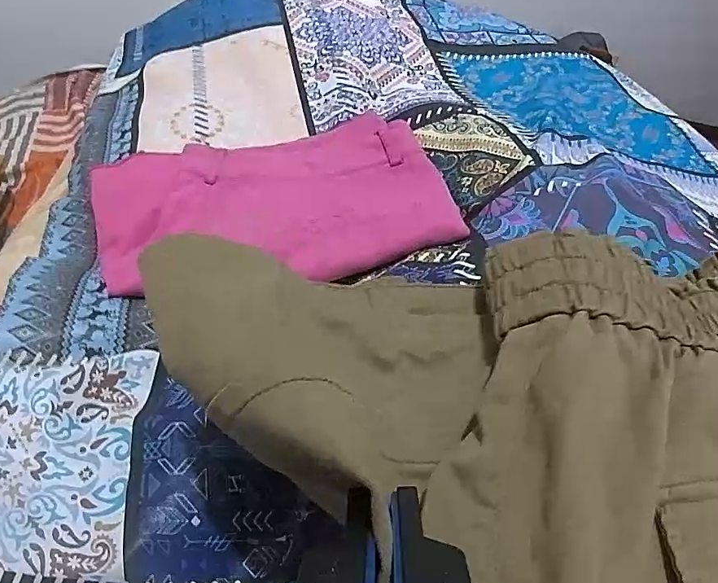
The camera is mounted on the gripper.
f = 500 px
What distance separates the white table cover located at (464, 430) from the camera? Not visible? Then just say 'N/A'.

N/A

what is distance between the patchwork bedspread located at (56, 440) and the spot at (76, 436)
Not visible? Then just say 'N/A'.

0.011 m

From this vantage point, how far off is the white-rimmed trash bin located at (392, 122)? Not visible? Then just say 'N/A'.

N/A

